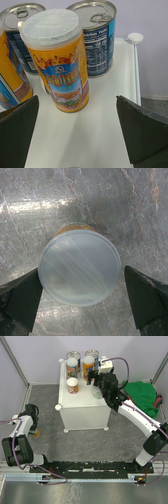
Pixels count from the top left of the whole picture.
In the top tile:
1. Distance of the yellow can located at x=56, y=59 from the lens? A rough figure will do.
Its depth is about 14 cm.
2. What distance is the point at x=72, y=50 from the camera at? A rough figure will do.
The point at x=72, y=50 sits about 14 cm away.
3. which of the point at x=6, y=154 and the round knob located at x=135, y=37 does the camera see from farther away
The more distant is the round knob located at x=135, y=37.
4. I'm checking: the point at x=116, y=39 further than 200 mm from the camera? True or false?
true
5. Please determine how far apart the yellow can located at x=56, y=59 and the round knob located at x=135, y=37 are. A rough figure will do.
Straight line: 25 cm.
